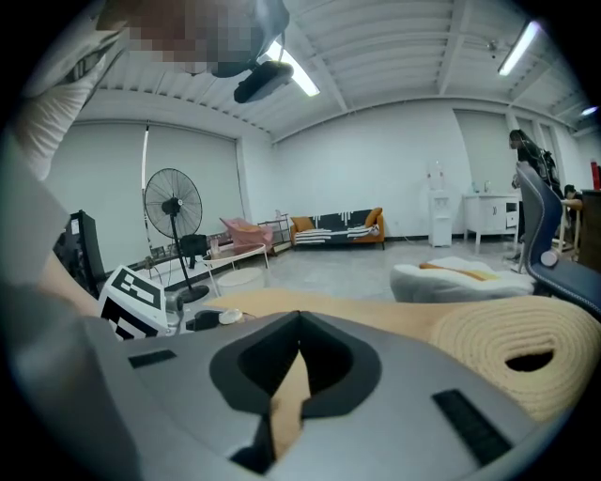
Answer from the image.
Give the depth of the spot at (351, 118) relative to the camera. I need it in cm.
230.1 cm
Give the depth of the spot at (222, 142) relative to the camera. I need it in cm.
228.0 cm
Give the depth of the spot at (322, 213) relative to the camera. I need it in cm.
310.3 cm
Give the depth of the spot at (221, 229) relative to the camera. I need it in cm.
240.6 cm
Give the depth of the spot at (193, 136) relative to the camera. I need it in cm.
178.9 cm
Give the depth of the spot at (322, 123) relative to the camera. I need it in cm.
259.8 cm
